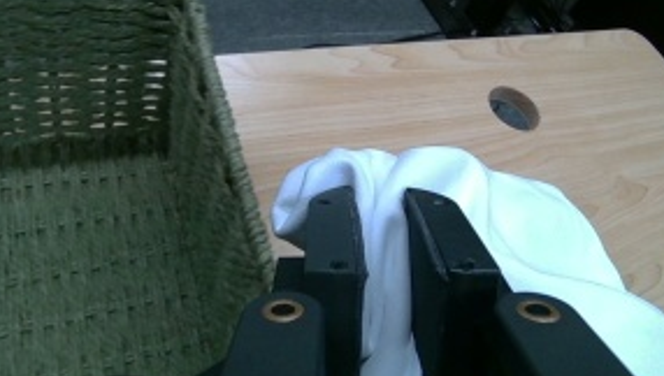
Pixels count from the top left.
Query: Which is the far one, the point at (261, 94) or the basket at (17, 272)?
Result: It's the point at (261, 94).
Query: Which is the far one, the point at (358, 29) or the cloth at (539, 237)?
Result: It's the point at (358, 29).
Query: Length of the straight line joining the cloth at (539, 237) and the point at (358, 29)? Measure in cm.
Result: I get 144.6 cm.
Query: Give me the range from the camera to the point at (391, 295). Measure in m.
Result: Approximately 0.094 m.
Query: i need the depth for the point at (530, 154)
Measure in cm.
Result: Depth: 40.8 cm.
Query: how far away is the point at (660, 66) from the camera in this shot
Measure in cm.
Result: Looks like 54.5 cm.
